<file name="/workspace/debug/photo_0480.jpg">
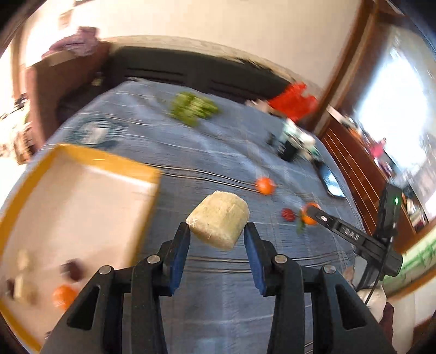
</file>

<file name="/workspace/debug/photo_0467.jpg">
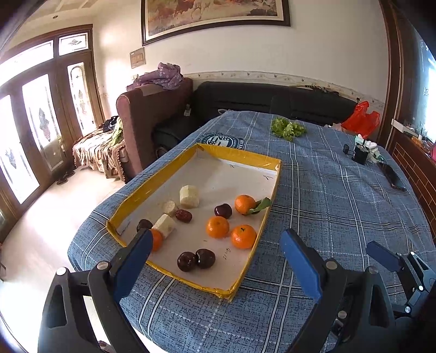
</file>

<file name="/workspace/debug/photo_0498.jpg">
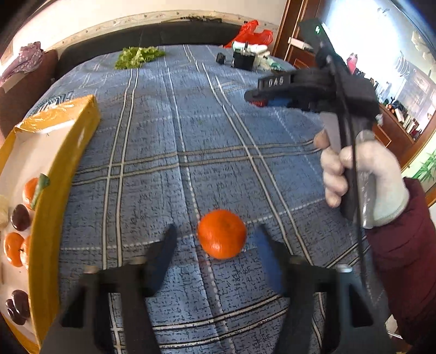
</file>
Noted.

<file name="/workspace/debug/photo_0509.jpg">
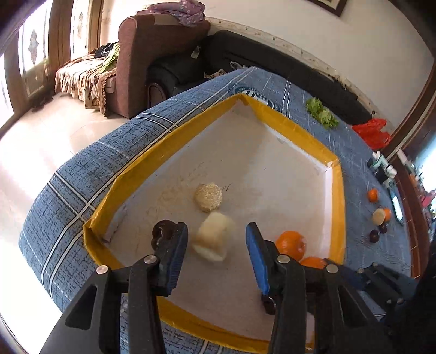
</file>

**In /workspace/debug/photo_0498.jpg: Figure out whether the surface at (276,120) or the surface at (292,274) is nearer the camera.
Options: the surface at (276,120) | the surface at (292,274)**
the surface at (292,274)

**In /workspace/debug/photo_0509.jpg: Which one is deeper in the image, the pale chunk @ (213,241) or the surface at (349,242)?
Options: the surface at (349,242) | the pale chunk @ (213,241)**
the surface at (349,242)

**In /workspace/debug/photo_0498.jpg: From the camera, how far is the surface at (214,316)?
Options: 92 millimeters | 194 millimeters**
92 millimeters

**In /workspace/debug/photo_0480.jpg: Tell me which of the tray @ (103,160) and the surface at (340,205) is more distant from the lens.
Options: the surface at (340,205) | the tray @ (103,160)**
the surface at (340,205)

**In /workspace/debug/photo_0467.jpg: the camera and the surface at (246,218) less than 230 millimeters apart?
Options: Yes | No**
No

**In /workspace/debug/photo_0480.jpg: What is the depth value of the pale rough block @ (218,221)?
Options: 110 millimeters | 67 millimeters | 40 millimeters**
110 millimeters

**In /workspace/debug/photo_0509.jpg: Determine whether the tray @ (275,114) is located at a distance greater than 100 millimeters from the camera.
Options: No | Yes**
Yes

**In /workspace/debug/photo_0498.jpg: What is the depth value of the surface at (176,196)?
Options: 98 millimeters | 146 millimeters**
146 millimeters

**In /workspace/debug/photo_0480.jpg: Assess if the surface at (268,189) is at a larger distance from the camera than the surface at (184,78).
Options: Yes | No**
No

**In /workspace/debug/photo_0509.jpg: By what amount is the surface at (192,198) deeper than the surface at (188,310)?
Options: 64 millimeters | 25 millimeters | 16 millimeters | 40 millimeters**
64 millimeters

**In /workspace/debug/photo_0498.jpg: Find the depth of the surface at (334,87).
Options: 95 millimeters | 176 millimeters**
95 millimeters

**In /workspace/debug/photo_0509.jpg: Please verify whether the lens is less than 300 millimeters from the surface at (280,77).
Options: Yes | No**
No

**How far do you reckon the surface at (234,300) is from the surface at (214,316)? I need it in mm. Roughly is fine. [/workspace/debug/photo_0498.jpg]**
19 millimeters

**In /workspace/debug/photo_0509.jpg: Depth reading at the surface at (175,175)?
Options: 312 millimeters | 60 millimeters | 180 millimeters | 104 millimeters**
180 millimeters

